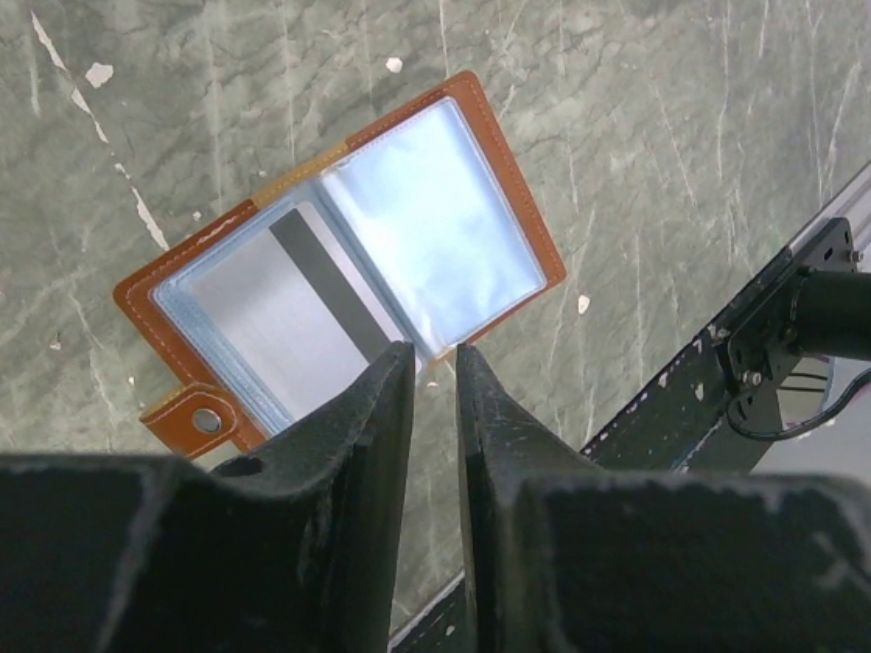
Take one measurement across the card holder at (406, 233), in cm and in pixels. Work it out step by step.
Physical size ≈ 15.3 cm
Edge pixels: (178, 374), (519, 175)
Size in the image = √((519 - 178)² + (374 - 175)²) = 395 px
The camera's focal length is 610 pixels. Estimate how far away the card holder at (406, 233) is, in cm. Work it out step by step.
Distance from the camera = focal length × physical size / size in the image = 610 × 15.3 / 395 = 23.6 cm
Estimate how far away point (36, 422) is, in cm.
19.1
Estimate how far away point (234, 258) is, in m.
0.213
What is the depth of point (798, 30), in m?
0.460
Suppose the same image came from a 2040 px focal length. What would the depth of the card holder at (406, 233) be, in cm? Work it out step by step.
Distance from the camera = focal length × physical size / size in the image = 2040 × 15.3 / 395 = 79.0 cm
